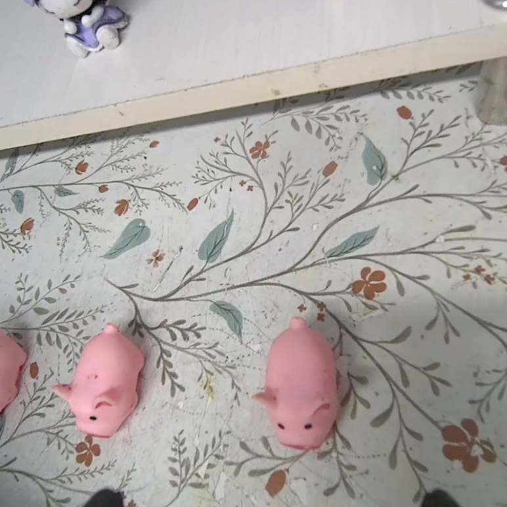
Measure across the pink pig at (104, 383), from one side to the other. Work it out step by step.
True size ≈ 3.3 cm
Edges: (79, 363), (134, 407)
Size in the image = √((134 − 79)² + (407 − 363)²) = 70 px
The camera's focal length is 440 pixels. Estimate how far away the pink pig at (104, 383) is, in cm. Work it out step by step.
Depth = focal length × true size / size in the image = 440 × 3.3 / 70 = 20.7 cm
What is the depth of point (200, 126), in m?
0.292
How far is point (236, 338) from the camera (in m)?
0.224
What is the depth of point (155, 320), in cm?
24.4
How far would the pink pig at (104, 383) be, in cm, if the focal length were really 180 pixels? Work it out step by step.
Depth = focal length × true size / size in the image = 180 × 3.3 / 70 = 8.5 cm
